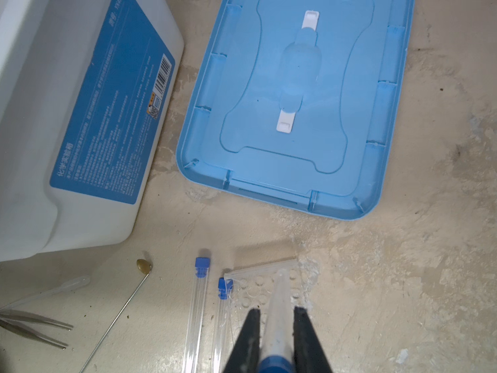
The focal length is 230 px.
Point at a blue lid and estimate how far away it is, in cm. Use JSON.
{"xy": [290, 118], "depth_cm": 27.9}
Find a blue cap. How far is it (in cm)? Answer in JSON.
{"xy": [201, 264], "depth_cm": 25.7}
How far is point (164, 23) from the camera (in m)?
0.265
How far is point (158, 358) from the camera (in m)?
0.253
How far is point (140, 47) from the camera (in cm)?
23.4
